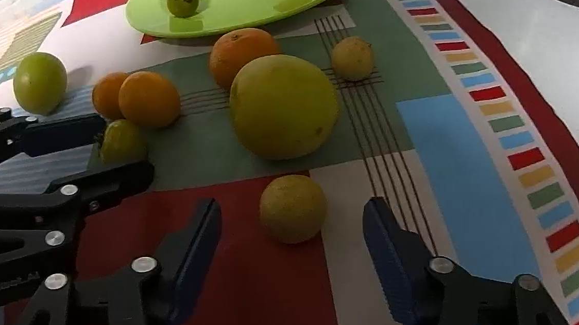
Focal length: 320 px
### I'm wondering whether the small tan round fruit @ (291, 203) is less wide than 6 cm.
Yes.

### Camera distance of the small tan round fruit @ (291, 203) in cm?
12 cm.

